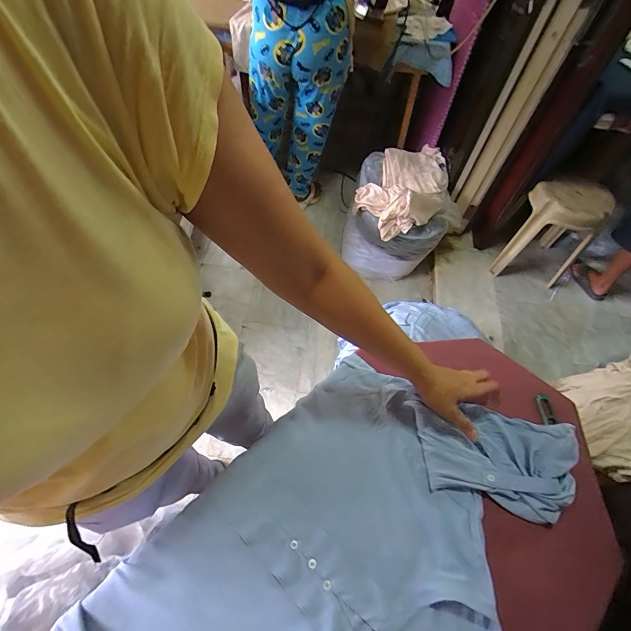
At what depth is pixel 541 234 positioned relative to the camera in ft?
5.699

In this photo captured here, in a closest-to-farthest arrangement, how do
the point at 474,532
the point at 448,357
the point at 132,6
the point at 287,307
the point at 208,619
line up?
1. the point at 132,6
2. the point at 208,619
3. the point at 474,532
4. the point at 448,357
5. the point at 287,307

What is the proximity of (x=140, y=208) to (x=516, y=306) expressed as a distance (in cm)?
178.2

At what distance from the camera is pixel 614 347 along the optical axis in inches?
59.17

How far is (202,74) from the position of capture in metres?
0.212

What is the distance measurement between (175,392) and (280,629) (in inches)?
12.40

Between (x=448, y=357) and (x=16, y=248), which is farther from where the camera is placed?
(x=448, y=357)

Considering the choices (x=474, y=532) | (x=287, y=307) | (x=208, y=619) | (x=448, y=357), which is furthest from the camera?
(x=287, y=307)

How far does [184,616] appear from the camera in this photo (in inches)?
16.22

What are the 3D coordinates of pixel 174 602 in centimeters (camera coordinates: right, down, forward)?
(-17.5, 35.7, 41.9)

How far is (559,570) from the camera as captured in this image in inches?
17.74

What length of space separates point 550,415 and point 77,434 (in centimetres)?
65.2

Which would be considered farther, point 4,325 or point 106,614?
point 106,614

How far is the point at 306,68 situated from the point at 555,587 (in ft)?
5.045

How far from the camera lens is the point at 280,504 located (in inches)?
18.79

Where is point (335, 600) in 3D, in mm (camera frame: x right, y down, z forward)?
(25, 354, 420)

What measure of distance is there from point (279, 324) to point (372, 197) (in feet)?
2.289

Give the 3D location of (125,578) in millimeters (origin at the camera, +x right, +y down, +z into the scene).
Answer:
(-244, 338, 433)

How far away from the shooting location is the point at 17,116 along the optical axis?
15.8 cm

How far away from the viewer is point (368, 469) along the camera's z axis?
1.666ft

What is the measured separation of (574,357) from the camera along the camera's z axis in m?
1.477

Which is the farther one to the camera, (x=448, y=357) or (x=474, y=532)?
(x=448, y=357)

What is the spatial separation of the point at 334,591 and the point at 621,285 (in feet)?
6.629
